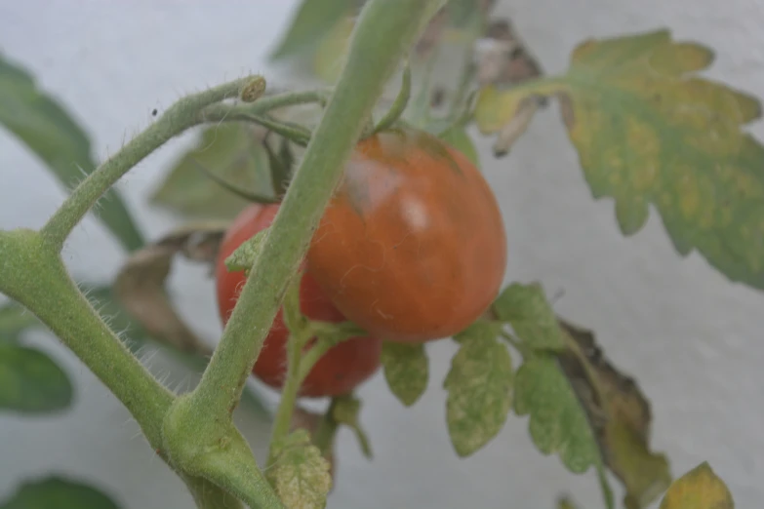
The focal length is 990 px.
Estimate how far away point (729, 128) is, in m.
0.253
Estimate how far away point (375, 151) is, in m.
0.219
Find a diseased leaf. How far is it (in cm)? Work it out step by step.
Pixel: (616, 417)
Edge pixels: (561, 320), (655, 499)
Size in pixels = sqrt((655 - 561)^2 + (499 - 320)^2) = 202 px
Actual size: about 5.4 cm
Depth = focal length * actual size / size in pixels = 990 * 5.4 / 202 = 26.5 cm
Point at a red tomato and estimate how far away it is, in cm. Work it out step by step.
Pixel: (410, 239)
Edge pixels: (406, 130), (414, 340)
Size in pixels = sqrt((414 - 406)^2 + (340 - 130)^2) = 210 px
Actual size: about 4.6 cm
Depth = focal length * actual size / size in pixels = 990 * 4.6 / 210 = 21.7 cm
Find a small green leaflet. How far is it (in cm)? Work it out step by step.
Pixel: (478, 388)
Edge pixels: (469, 454), (486, 322)
Size in pixels = sqrt((486 - 469)^2 + (454 - 322)^2) = 133 px
Actual size: about 3.2 cm
Depth = focal length * actual size / size in pixels = 990 * 3.2 / 133 = 23.8 cm
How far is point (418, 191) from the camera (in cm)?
21.4
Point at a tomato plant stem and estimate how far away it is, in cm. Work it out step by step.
Pixel: (135, 156)
Edge pixels: (43, 232), (260, 76)
Size in pixels = sqrt((260 - 43)^2 + (232 - 76)^2) = 267 px
Actual size: about 5.4 cm
Depth = focal length * actual size / size in pixels = 990 * 5.4 / 267 = 20.0 cm
